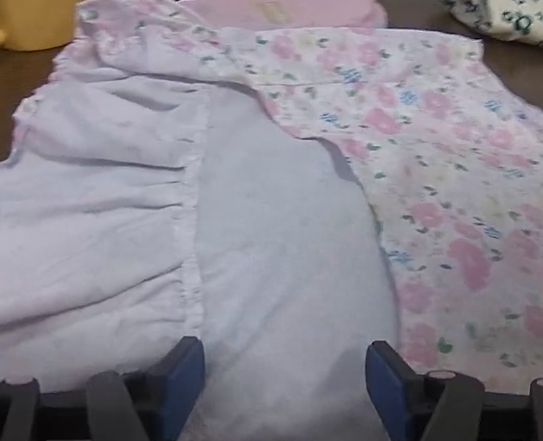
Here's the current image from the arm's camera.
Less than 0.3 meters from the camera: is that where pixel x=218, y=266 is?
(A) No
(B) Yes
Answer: B
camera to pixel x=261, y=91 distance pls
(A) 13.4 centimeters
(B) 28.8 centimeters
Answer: B
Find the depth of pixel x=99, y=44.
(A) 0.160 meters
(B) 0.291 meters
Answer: B
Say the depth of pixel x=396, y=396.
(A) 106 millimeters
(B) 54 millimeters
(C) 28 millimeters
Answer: A
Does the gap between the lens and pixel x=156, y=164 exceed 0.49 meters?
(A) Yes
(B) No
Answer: B
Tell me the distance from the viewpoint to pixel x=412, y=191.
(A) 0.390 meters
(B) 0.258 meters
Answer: B
